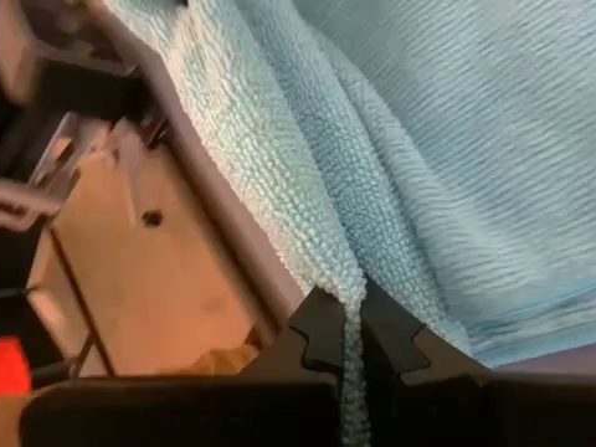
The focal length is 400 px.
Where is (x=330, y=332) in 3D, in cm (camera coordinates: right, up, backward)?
(0.6, -1.9, -7.2)

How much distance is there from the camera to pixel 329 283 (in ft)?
0.319

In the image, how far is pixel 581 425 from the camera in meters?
0.034

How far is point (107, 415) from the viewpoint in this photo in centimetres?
3.5

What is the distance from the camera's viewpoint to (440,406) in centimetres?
4.9

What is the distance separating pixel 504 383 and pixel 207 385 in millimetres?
27

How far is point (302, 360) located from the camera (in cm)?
6.2

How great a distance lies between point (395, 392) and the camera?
64mm

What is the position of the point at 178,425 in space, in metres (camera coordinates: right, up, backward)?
(-0.010, -0.018, -0.035)

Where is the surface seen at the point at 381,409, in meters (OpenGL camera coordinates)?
(0.015, -0.033, -0.072)

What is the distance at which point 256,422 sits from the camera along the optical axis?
35 mm

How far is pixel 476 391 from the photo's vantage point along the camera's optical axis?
0.134 ft

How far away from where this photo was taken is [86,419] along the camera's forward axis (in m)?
0.035

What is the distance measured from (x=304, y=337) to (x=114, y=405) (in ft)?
0.128

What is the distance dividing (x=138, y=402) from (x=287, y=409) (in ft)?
0.042

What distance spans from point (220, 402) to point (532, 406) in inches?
1.04

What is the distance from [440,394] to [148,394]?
36mm
